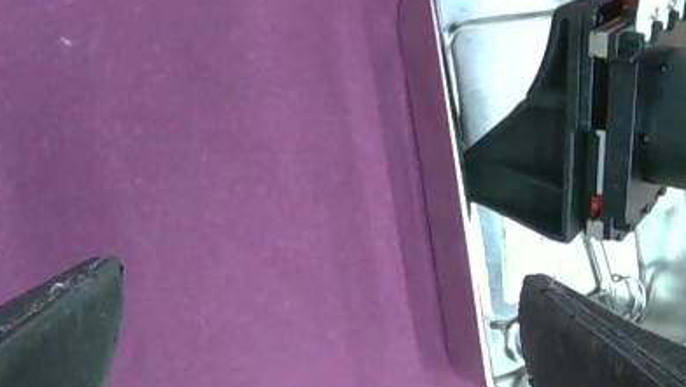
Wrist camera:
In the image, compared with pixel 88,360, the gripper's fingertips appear higher.
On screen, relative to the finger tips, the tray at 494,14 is higher.
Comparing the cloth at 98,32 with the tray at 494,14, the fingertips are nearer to the cloth.
